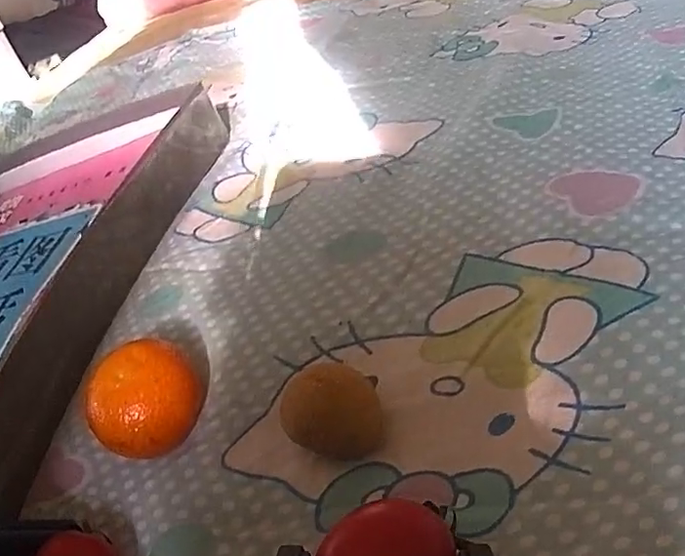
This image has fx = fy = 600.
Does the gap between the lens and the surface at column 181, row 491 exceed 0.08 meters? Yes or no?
yes

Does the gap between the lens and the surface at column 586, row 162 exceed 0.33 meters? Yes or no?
no

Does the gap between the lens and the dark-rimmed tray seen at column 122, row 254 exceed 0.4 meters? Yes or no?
no

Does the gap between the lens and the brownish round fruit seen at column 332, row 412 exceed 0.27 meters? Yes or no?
no

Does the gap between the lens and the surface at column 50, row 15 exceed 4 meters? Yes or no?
no

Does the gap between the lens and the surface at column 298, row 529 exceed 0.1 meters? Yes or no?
yes

